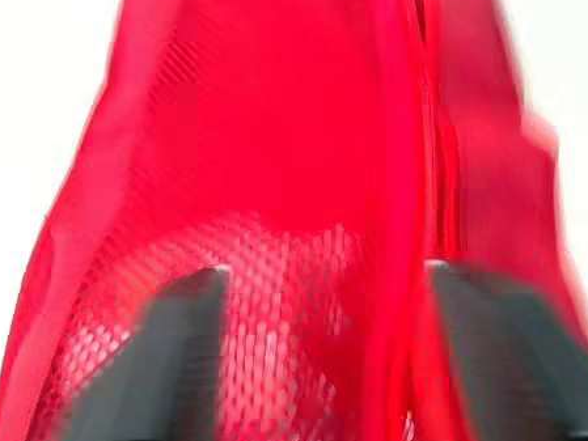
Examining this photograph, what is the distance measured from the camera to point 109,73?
25.4 centimetres

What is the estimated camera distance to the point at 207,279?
87 millimetres

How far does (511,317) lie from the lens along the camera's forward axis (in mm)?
72

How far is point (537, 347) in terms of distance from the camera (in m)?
0.068

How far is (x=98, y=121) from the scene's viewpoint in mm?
237

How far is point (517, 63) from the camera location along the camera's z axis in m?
0.216

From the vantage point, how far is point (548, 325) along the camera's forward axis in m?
0.071

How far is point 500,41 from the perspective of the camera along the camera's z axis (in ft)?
0.752

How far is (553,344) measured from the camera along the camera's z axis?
0.068m
